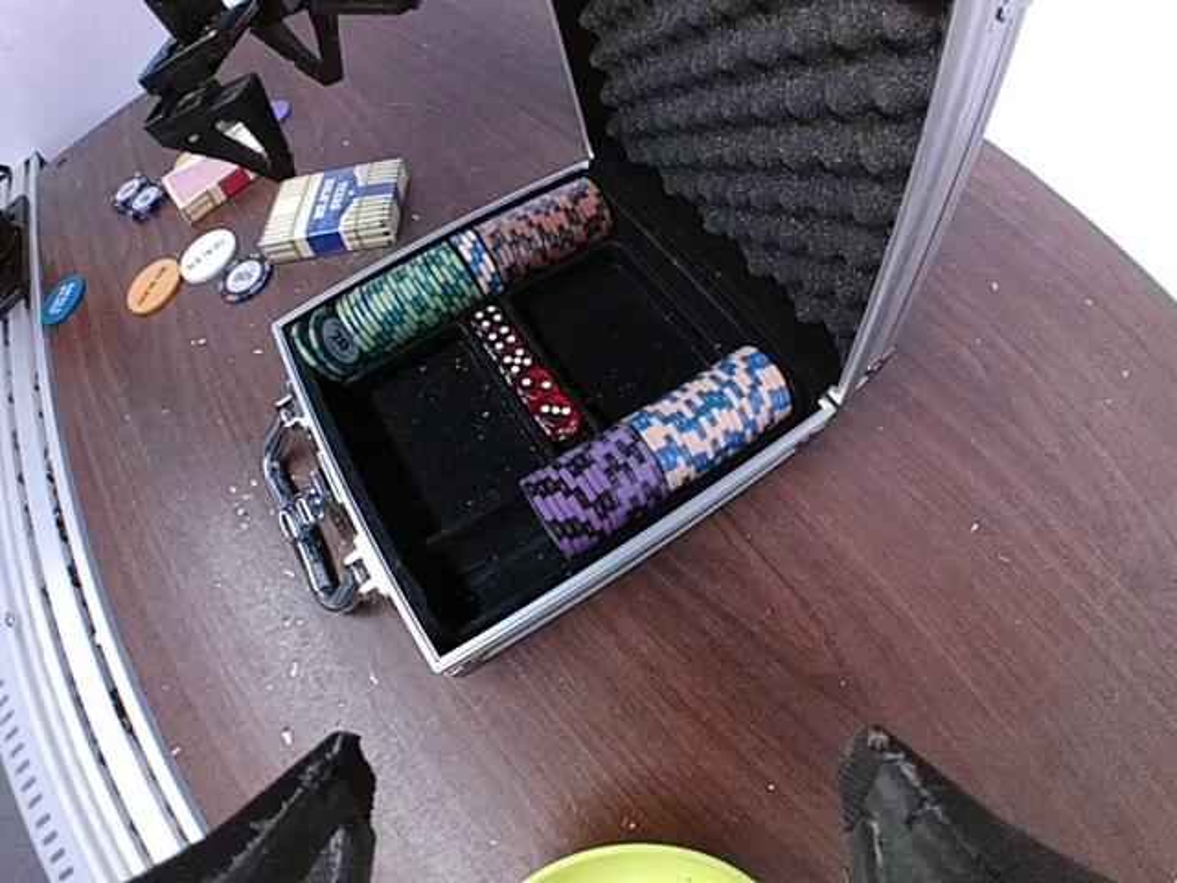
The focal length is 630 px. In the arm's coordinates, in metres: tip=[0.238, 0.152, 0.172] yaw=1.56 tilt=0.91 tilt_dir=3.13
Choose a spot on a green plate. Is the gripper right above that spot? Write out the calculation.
Green plate: at (635, 863)
Going straight down, the gripper lands at: (610, 756)
Error right in the image ≈ 0.008 m
Error up in the image ≈ -0.043 m
Image right, in the arm's axes = (cos(yaw), sin(yaw)) = (cos(1.56), sin(1.56)) = (0.011, 1.000)
Image up, in the arm's axes = (-sin(yaw), cos(yaw)) = (-1.000, 0.011)
Move = error right × image right + error up × image up = 0.008 × (0.011, 1.000) + (-0.043) × (-1.000, 0.011) = (0.043, 0.008) m
Goal = tip + move = (0.238, 0.152) + (0.043, 0.008) = (0.281, 0.160) m
Distance to move = √(0.043² + 0.008²) = 0.044 m
Lined up (within 0.02 m)? 0.044 ≥ 0.02, so no
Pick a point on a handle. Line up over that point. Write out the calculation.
Handle: at (300, 506)
Going straight down, the gripper lands at: (610, 756)
Error right in the image ≈ -0.145 m
Error up in the image ≈ 0.106 m
Image right, in the arm's axes = (cos(yaw), sin(yaw)) = (cos(1.56), sin(1.56)) = (0.011, 1.000)
Image up, in the arm's axes = (-sin(yaw), cos(yaw)) = (-1.000, 0.011)
Move = error right × image right + error up × image up = -0.145 × (0.011, 1.000) + 0.106 × (-1.000, 0.011) = (-0.108, -0.144) m
Goal = tip + move = (0.238, 0.152) + (-0.108, -0.144) = (0.130, 0.008) m
Distance to move = √((-0.108)² + (-0.144)²) = 0.180 m
Lined up before moving (within 0.02 m)? 0.180 ≥ 0.02, so no
